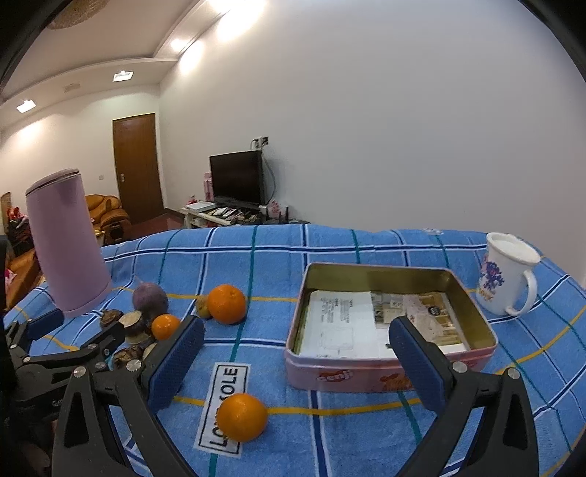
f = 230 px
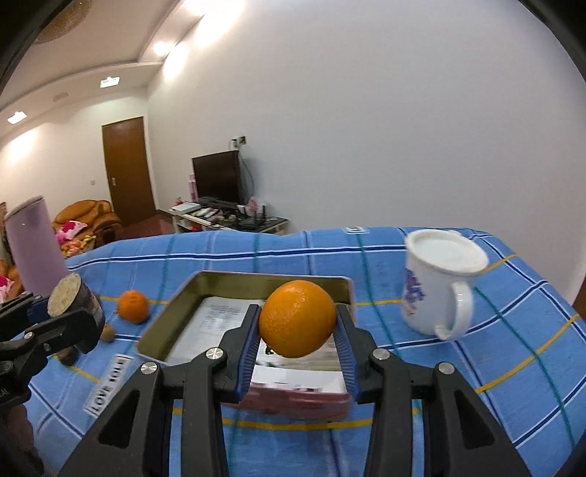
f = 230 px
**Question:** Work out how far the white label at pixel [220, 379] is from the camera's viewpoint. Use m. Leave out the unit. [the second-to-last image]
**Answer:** 0.181

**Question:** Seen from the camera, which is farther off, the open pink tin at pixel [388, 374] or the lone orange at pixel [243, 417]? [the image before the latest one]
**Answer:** open pink tin

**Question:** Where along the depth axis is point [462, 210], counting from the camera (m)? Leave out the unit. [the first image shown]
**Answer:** 0.944

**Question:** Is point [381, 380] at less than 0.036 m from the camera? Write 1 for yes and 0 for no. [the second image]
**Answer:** 0

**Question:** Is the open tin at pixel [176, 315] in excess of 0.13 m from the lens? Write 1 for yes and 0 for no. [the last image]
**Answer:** 1

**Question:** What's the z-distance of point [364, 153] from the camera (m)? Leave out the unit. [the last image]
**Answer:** 1.117

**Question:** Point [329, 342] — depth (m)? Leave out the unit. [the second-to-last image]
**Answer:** 0.226

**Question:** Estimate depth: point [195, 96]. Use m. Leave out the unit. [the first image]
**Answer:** 2.193

